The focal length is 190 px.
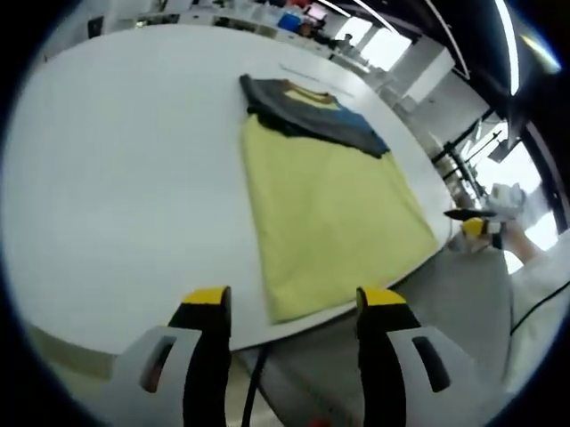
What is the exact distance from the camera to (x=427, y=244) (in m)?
0.30

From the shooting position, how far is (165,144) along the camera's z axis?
6.28 inches

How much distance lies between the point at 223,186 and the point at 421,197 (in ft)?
1.46

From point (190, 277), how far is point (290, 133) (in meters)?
0.22

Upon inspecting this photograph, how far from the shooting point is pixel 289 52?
0.61m

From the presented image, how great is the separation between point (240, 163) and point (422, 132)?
18.235ft

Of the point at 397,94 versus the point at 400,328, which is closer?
the point at 400,328

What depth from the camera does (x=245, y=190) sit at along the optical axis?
17.8cm

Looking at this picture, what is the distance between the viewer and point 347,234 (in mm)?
208

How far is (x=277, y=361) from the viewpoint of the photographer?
0.11 metres

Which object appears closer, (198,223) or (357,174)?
(198,223)

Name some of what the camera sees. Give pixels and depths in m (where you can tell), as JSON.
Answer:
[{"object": "yellow T-shirt", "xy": [325, 205], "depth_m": 0.216}, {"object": "white table", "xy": [116, 178]}]

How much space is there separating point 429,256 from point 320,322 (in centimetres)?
27.2

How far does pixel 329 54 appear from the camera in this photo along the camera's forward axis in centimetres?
188.6

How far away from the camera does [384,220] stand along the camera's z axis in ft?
0.85

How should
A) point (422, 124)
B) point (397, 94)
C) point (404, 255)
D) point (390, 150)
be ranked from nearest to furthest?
point (404, 255) → point (390, 150) → point (397, 94) → point (422, 124)

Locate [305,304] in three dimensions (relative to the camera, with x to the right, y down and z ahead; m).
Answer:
(0.011, 0.081, 0.146)

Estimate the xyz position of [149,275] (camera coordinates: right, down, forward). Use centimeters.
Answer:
(-10.4, 4.8, 10.2)
